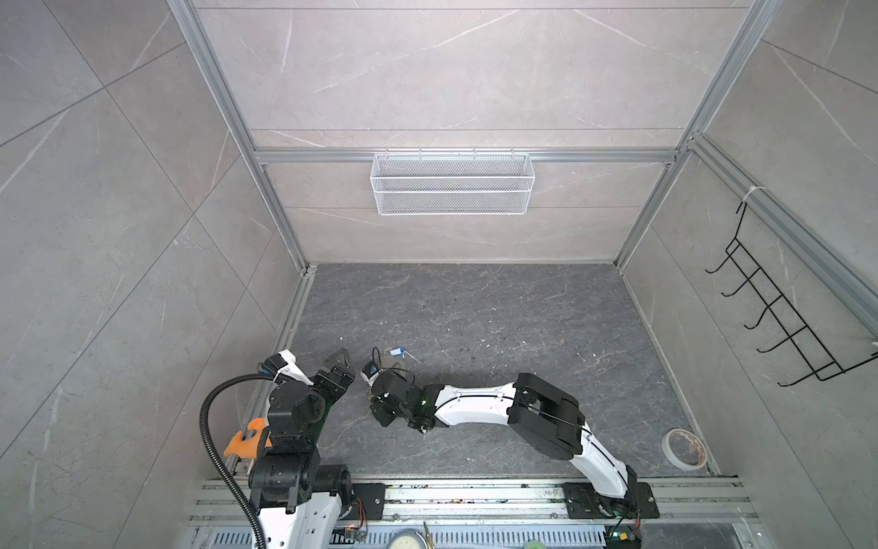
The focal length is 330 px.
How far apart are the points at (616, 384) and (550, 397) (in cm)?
50.2
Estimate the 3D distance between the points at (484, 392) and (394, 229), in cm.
73.1
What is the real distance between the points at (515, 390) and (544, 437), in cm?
8.1
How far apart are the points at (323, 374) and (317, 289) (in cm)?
61.1
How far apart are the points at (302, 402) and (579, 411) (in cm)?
44.9
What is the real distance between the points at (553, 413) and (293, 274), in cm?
104.6
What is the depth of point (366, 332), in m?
1.044
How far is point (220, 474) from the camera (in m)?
0.451
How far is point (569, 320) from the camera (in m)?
1.073
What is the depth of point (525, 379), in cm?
55.2
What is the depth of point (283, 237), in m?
1.135
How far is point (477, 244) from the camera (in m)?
1.199
